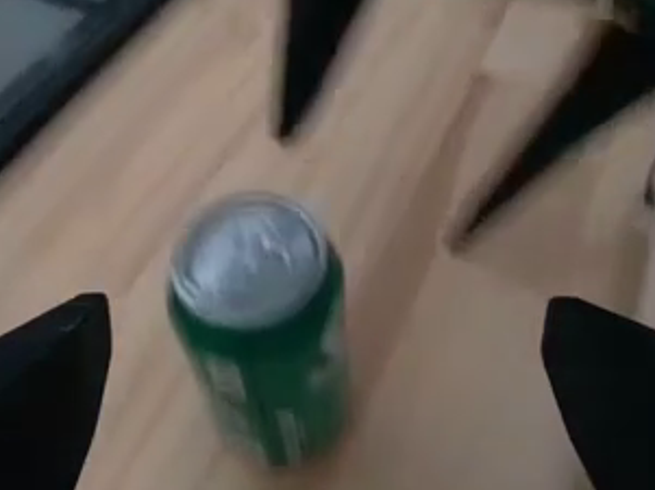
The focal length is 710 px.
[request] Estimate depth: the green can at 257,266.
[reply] 0.240 meters.
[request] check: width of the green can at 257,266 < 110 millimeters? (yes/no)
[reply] Yes.
